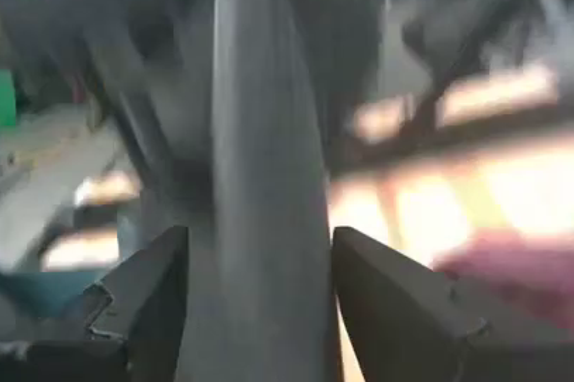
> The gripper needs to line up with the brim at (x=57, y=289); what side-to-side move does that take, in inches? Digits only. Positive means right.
-6.8
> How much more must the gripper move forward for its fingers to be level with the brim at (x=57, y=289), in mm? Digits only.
284
